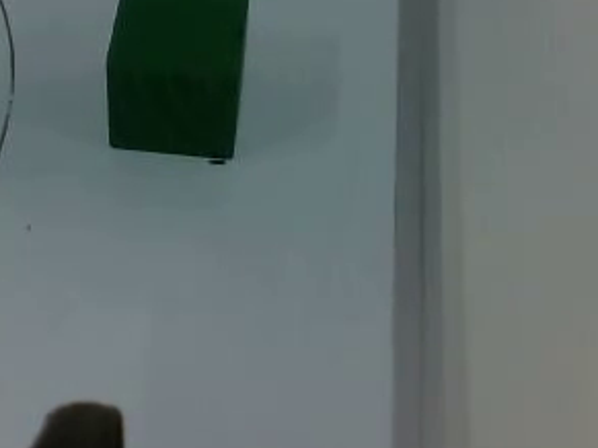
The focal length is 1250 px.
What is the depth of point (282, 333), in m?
0.432
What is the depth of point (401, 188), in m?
0.476
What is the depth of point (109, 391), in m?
0.419
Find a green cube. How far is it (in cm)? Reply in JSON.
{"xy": [175, 66], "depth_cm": 45.0}
